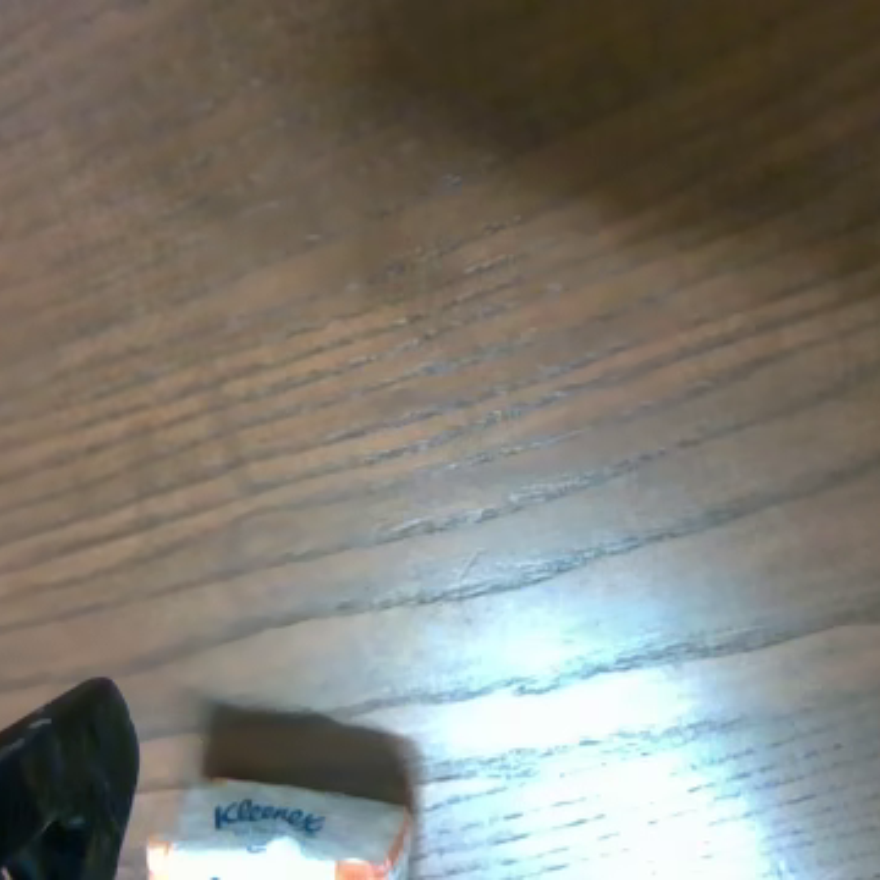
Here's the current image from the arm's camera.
Wrist camera view: which way, up or down, to aim the gripper at the packet at (279,832)?

Down

The packet at (279,832) sideways from the fingers: how far, in inches? A rough figure will do.

Left: 2 inches

Tell me how much farther the gripper must advance to line up with the packet at (279,832). Give it in inches. A rough figure will do.

~2 inches

